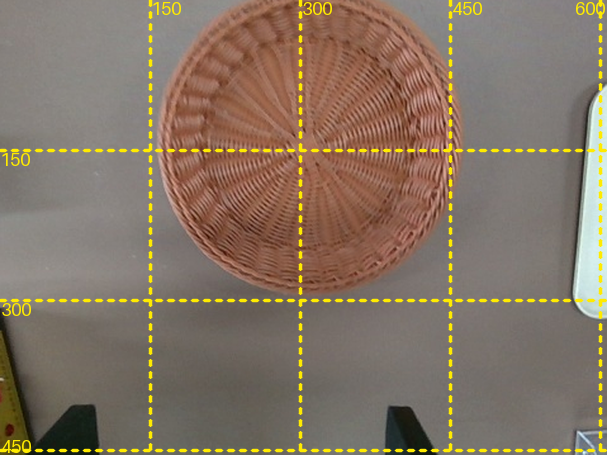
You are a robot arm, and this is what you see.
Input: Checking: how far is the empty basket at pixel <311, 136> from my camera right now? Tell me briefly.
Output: From the lens, the empty basket at pixel <311, 136> is about 20.4 inches away.
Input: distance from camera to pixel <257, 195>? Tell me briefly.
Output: In camera coordinates, pixel <257, 195> has a depth of 21.0 inches.
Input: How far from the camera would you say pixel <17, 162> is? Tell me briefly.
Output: The range from the camera to pixel <17, 162> is 20.8 inches.
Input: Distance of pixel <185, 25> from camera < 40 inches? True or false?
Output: True.
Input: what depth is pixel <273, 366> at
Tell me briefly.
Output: The distance between the lens and pixel <273, 366> is 23.3 inches.
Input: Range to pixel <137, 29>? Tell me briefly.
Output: Looking through the camera, pixel <137, 29> is about 19.8 inches away.
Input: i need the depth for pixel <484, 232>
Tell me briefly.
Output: Seen from the camera, pixel <484, 232> lies at a depth of 22.1 inches.
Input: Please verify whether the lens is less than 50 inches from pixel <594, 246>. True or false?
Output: True.
